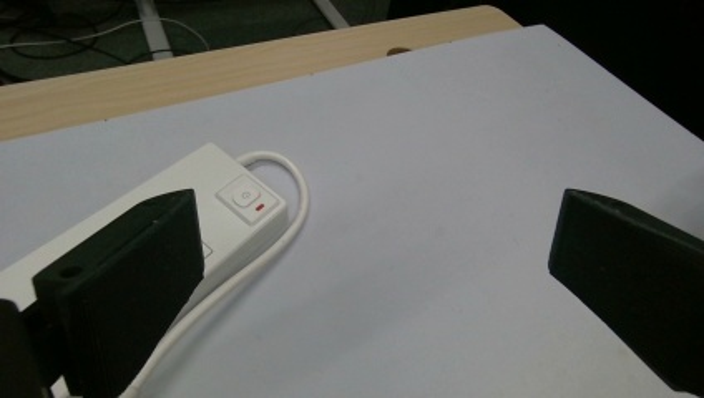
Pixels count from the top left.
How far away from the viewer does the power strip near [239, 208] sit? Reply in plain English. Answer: The power strip near [239, 208] sits 251 mm from the camera.
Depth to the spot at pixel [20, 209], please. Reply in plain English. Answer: The image puts the spot at pixel [20, 209] at a depth of 253 mm.
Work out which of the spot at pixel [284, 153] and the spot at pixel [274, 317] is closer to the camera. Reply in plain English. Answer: Between the spot at pixel [284, 153] and the spot at pixel [274, 317], the one more in the foreground is the spot at pixel [274, 317].
